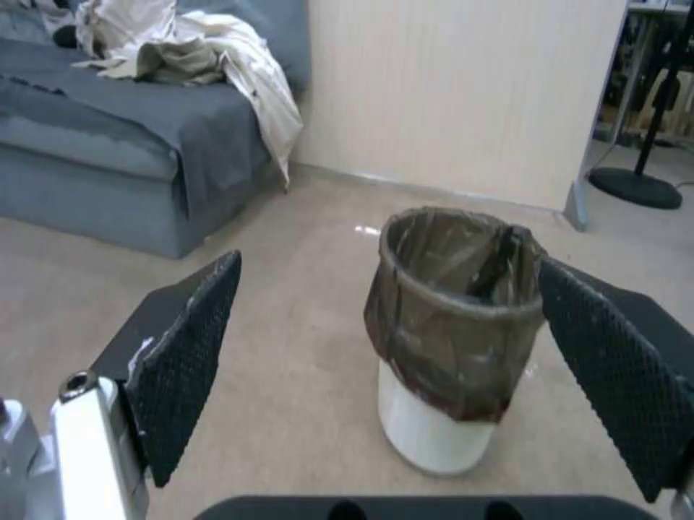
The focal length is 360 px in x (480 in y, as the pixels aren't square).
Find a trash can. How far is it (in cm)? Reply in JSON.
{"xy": [454, 318], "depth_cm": 42.2}
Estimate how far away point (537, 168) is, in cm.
137.7
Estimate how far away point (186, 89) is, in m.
1.001
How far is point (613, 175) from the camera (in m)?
1.788
